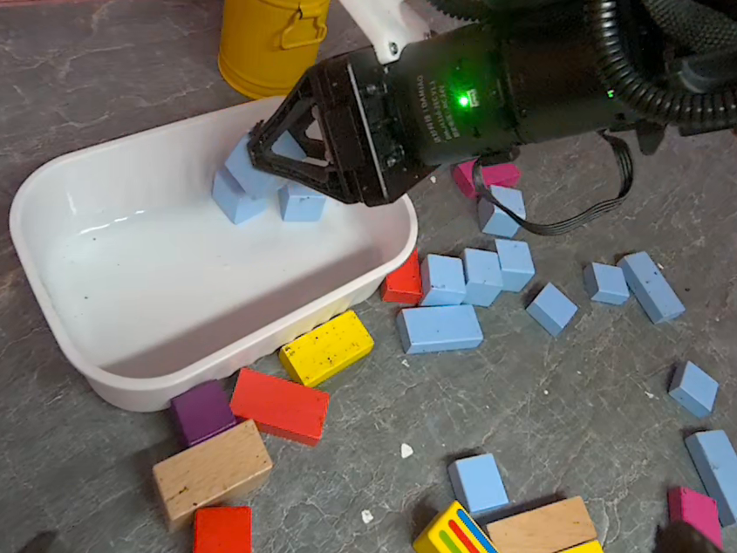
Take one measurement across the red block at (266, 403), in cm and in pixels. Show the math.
True size ≈ 6.0 cm
Edge pixels: (233, 393), (325, 421)
Apparent size = √((325 - 233)² + (421 - 393)²) = 96 px
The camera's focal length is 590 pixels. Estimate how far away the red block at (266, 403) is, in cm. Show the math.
Distance = focal length × true size / apparent size = 590 × 6.0 / 96 = 36.9 cm
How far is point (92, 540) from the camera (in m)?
0.316
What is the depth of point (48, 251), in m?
0.387
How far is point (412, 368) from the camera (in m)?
0.430
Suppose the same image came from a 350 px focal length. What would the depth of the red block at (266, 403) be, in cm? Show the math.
Distance = focal length × true size / apparent size = 350 × 6.0 / 96 = 21.9 cm
